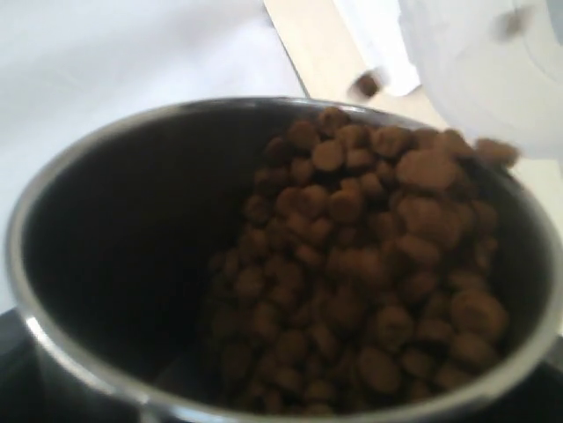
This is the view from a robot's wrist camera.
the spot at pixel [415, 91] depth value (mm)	374
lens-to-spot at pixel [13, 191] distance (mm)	400
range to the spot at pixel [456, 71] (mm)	124
